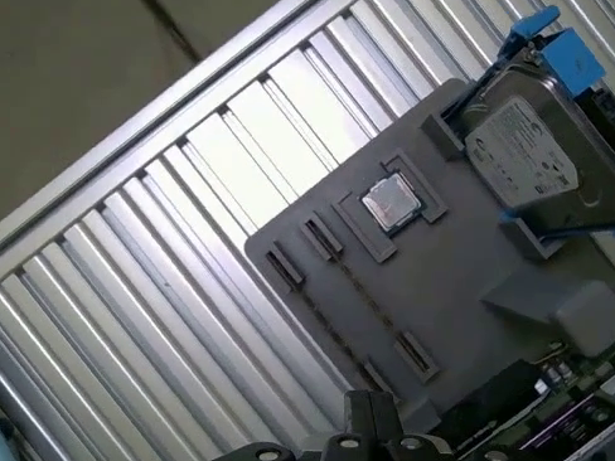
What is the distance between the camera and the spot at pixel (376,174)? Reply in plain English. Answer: The image puts the spot at pixel (376,174) at a depth of 14.4 inches.
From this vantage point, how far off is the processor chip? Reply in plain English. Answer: Measured from the camera, the processor chip is 14.0 inches away.
